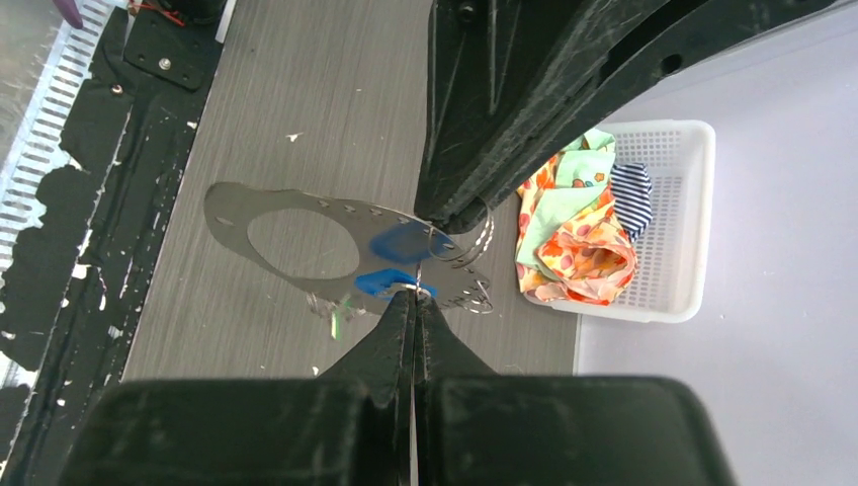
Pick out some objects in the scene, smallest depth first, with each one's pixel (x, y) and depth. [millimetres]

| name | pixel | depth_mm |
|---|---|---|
| orange patterned cloth | [589, 258] | 723 |
| white plastic basket | [679, 156] | 748 |
| striped cloth | [631, 185] | 767 |

